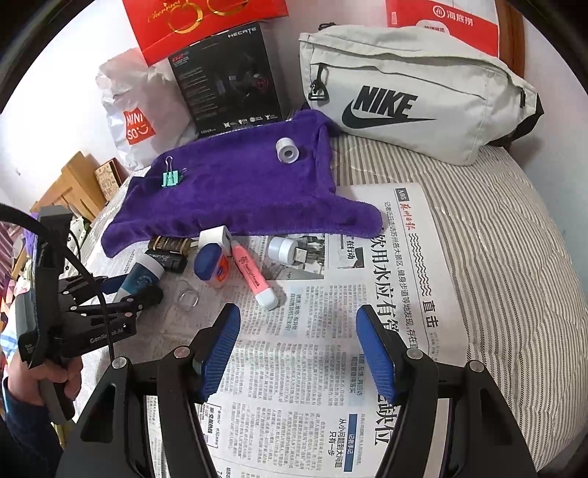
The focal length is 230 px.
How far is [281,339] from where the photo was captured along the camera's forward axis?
163 mm

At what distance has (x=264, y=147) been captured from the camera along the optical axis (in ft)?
1.14

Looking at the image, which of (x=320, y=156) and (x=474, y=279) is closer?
(x=474, y=279)

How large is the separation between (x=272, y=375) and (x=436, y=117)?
13.61 inches

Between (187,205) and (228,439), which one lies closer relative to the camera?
(228,439)

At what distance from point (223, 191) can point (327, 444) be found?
0.31m

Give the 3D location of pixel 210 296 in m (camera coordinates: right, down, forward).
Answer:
(-0.085, 0.045, 0.205)

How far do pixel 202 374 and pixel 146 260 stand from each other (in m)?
0.21

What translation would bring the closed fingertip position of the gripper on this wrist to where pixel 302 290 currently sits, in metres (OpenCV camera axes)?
(0.002, -0.002, 0.064)

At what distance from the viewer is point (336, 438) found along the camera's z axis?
116mm

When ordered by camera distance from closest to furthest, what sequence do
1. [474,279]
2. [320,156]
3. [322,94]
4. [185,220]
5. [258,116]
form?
[474,279]
[185,220]
[320,156]
[322,94]
[258,116]

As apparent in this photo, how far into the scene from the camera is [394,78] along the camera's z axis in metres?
0.22

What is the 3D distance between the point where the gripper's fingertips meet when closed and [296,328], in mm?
48

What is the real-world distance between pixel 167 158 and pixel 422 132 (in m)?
0.46

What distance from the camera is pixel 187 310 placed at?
7.82 inches

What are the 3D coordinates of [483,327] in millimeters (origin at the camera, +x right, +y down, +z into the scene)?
(157, 65, 136)

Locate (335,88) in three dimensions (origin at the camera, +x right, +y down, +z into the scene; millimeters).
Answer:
(56, -247, 278)

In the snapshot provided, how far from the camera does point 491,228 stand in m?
0.19

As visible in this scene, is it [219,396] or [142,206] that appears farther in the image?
[142,206]

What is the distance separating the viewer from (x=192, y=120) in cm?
43.3

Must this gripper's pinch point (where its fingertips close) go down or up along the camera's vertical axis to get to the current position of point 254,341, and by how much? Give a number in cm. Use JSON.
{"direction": "down", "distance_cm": 3.4}

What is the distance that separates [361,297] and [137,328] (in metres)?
0.23

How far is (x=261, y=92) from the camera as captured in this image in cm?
36.9

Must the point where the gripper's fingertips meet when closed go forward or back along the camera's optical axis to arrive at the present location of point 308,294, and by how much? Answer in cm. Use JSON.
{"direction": "forward", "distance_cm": 6.0}

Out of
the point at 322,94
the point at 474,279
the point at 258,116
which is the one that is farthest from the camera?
the point at 258,116

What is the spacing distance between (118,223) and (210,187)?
0.525 feet

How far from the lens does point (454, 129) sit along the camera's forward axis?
219mm
